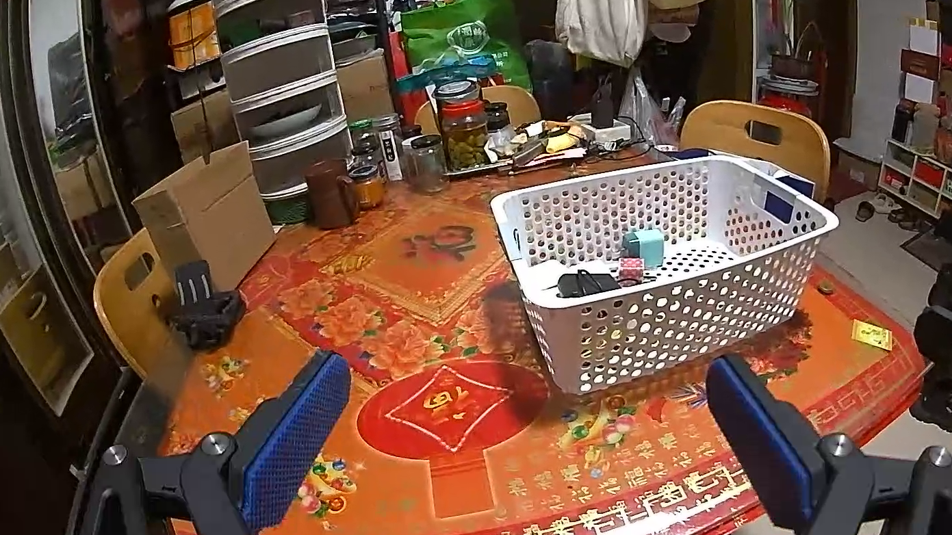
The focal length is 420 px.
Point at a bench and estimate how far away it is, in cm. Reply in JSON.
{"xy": [608, 492], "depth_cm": 27.4}
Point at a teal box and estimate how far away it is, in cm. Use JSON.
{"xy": [639, 243], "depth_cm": 48.9}
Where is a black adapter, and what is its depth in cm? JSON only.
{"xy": [585, 282], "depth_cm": 41.3}
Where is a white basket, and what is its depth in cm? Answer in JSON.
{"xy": [684, 340], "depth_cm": 33.9}
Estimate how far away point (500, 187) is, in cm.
82.7
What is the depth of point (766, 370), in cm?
35.1
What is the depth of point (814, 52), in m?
1.941
